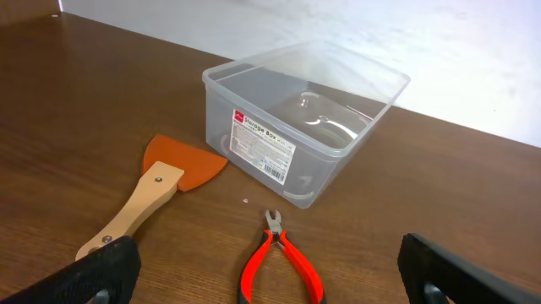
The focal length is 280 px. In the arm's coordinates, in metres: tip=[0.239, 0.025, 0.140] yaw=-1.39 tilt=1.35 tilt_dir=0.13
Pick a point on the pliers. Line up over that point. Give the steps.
Pliers: at (275, 236)
Where the gripper would land: below the image
Offset right in the image: about 0.037 m
Offset up in the image: about 0.108 m
Image right, in the arm's axes = (cos(yaw), sin(yaw)) = (cos(-1.39), sin(-1.39)) = (0.180, -0.984)
Image up, in the arm's axes = (-sin(yaw), cos(yaw)) = (0.984, 0.180)
Move = offset right * image right + offset up * image up = 0.037 * (0.180, -0.984) + 0.108 * (0.984, 0.180) = (0.113, -0.017) m
New position = tip + move = (0.239, 0.025) + (0.113, -0.017) = (0.352, 0.008) m
Length of the move = sqrt(0.113^2 + (-0.017)^2) = 0.114 m
Lined up before the move (within 0.02 m)? 0.114 >= 0.02, so no
